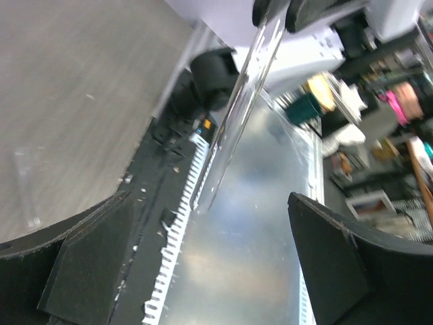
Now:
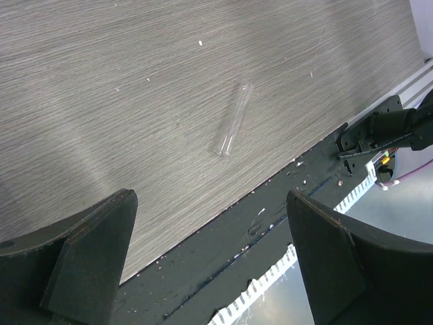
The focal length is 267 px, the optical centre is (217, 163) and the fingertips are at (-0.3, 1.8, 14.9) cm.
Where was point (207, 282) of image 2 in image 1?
out of view
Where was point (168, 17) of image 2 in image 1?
out of view
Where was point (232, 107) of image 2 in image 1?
[19, 179]
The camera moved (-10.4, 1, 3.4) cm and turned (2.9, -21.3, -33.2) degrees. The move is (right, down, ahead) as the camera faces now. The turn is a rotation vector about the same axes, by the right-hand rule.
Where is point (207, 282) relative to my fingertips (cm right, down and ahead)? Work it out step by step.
Same point in image 1: out of view, so can't triangulate
Depth ≈ 31.1 cm
Right of the camera = (x − centre x) × depth ÷ focal length = (207 − 217) × 31.1 ÷ 267 = -1.2 cm
Down from the camera = (y − centre y) × depth ÷ focal length = (282 − 163) × 31.1 ÷ 267 = 13.9 cm
Offset = (right, down, depth) − fingertips = (-1.2, 13.9, 31.1) − (-0.3, 1.8, 14.9) = (-0.9, 12.1, 16.2) cm
Between the fingers? no
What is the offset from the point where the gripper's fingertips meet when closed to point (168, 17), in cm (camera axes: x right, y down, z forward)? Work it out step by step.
Same point in image 1: out of view, so can't triangulate
Depth ≈ 29.1 cm
Right of the camera ≈ -5.3 cm
Down from the camera ≈ -16.2 cm
Offset = (right, down, depth) − fingertips = (-5.3, -16.2, 29.1) − (-0.3, 1.8, 14.9) = (-5.0, -18.0, 14.2) cm
Between the fingers? no
